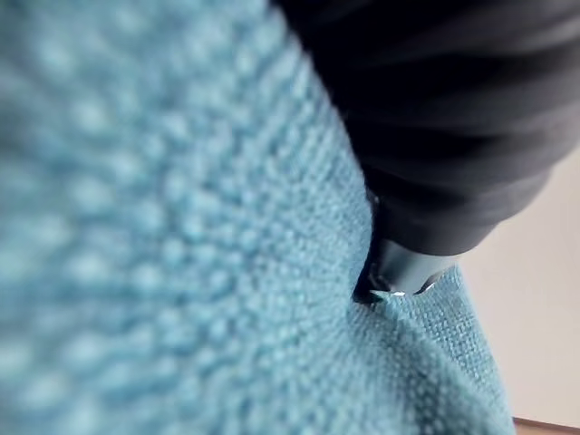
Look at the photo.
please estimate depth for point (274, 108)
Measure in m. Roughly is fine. I'd estimate 0.06 metres.
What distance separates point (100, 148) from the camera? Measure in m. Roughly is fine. Estimated at 0.05 metres.
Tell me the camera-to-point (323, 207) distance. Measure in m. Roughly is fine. About 0.08 metres from the camera.
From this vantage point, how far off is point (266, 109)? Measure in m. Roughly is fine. 0.06 metres, roughly.
